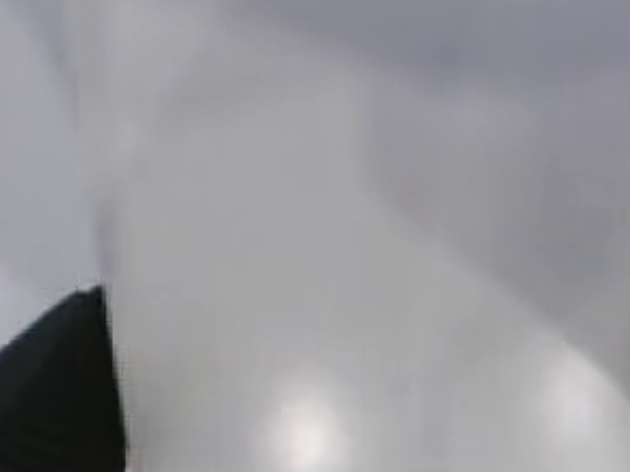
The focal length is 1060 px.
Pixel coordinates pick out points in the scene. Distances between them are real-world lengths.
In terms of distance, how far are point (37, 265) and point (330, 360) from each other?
0.06 m

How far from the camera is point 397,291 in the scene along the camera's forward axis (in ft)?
0.35

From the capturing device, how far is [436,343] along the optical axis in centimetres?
10.9

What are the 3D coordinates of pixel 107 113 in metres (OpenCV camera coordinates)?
(-0.020, -0.012, 0.104)

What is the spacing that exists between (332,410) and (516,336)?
0.068 ft

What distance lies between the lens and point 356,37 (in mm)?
99

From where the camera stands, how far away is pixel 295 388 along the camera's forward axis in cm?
11.2

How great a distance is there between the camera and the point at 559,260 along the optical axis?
10.6 centimetres

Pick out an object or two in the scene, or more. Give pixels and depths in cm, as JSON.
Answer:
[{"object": "eraser", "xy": [414, 85], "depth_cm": 10.0}]

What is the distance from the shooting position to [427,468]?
115 millimetres

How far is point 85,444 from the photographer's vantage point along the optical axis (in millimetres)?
112

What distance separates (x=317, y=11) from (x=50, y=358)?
41 millimetres

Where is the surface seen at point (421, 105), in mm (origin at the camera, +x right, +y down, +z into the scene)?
(10, -13, 101)

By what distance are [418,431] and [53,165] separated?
0.06 metres

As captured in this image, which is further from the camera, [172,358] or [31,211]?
[31,211]

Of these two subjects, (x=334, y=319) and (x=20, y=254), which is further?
(x=20, y=254)

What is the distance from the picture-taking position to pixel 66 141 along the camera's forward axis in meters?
0.14
